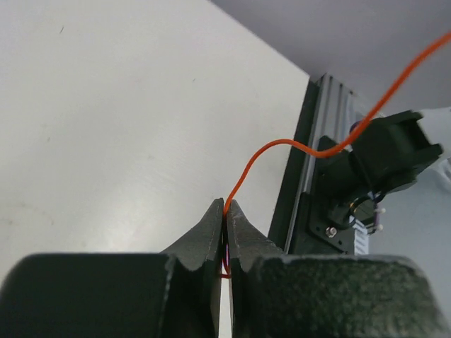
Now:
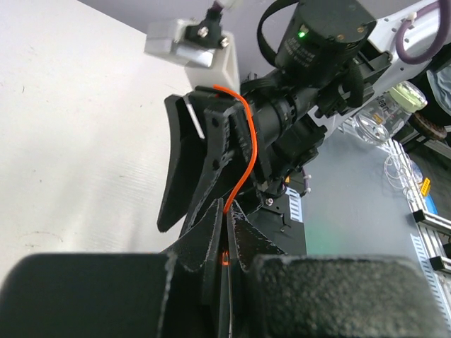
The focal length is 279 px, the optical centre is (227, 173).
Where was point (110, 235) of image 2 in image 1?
[117, 230]
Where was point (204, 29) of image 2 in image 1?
moved
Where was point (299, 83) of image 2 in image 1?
moved
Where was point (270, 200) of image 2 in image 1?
[333, 230]
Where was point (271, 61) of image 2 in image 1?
moved
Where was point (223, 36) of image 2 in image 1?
moved
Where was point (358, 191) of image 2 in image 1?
[440, 244]
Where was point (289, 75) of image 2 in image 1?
moved
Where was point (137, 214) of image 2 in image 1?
[160, 210]
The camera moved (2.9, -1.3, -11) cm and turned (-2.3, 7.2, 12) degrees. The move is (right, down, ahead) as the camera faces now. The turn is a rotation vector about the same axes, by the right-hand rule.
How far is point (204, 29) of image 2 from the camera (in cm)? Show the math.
In image 1: it moved, so can't triangulate
Depth by eye: about 18.1 cm
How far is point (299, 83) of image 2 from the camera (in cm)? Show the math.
In image 1: it moved, so can't triangulate
Depth by eye: about 24.0 cm
